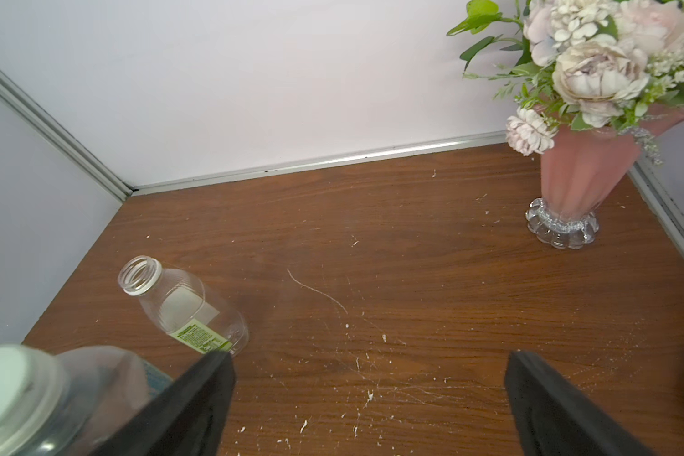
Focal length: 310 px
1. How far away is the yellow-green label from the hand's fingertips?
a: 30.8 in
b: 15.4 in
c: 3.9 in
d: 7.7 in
b
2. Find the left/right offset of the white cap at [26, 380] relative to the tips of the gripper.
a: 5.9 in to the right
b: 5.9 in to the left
b
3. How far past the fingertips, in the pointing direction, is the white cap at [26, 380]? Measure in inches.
1.0 in
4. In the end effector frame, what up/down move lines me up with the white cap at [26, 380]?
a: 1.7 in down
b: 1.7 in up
a
